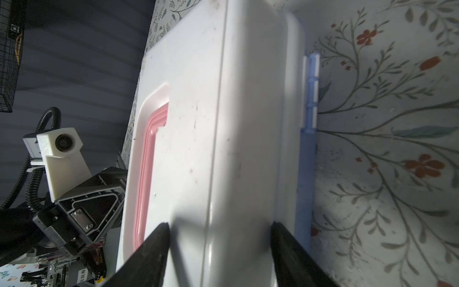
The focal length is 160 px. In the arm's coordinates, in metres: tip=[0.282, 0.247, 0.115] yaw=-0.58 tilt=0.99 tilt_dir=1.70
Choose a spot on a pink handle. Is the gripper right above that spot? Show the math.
Pink handle: at (158, 118)
Spot straight below the gripper: (219, 231)
Gap right in the picture ≈ -0.050 m
Gap up in the picture ≈ 0.074 m
Picture right, in the arm's axes = (cos(yaw), sin(yaw)) = (cos(-0.58), sin(-0.58)) = (0.836, -0.548)
Picture up, in the arm's axes = (-sin(yaw), cos(yaw)) = (0.548, 0.836)
Move = gap right × picture right + gap up × picture up = -0.050 × (0.836, -0.548) + 0.074 × (0.548, 0.836) = (-0.001, 0.089) m
Target = tip + move = (0.282, 0.247) + (-0.001, 0.089) = (0.281, 0.336) m
Distance to move = √((-0.001)² + 0.089²) = 0.089 m
Lined up (within 0.02 m)? 0.089 ≥ 0.02, so no
